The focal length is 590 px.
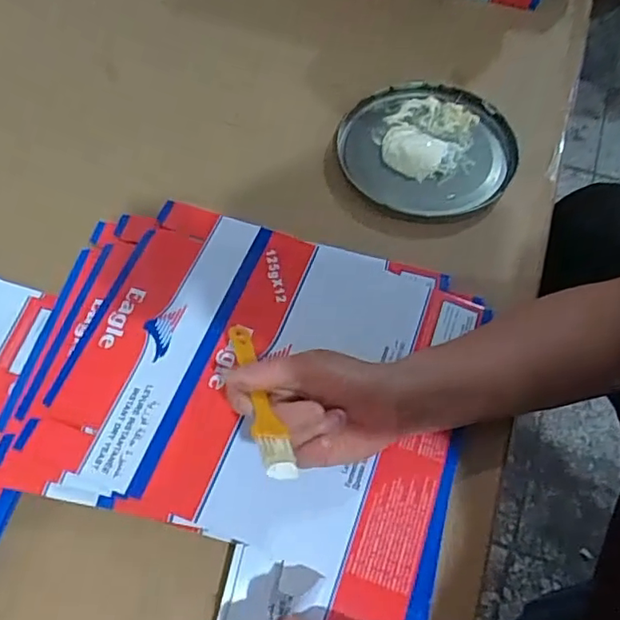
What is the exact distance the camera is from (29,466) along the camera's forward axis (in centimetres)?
40.4

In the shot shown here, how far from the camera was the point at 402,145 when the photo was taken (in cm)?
56.0

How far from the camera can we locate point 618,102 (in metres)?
1.525

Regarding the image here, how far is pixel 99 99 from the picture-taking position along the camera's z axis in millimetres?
717

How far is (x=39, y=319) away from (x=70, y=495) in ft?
0.482

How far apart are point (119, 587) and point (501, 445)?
0.281 metres

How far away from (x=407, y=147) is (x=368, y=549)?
14.26 inches

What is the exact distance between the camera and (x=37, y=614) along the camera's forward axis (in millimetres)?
371

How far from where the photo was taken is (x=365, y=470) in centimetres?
40.1

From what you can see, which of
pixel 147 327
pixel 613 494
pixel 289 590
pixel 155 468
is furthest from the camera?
pixel 613 494

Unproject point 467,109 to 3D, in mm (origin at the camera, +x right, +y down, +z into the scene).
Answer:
(158, -201, 590)

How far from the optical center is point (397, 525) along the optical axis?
388 millimetres

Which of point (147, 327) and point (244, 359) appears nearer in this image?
point (244, 359)

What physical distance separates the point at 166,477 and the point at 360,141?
368 mm

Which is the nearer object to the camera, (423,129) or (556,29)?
(423,129)

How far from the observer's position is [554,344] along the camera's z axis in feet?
1.382

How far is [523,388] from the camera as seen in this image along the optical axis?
0.408 m

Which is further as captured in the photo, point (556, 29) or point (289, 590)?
point (556, 29)

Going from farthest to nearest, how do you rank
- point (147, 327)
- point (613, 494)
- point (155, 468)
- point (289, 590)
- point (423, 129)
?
point (613, 494), point (423, 129), point (147, 327), point (155, 468), point (289, 590)

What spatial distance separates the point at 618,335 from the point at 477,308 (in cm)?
10.3

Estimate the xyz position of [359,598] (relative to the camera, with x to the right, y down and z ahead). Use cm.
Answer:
(3.1, 17.8, 36.3)

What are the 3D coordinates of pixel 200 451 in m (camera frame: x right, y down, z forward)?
(-0.076, 0.098, 0.408)

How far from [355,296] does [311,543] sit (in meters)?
0.189
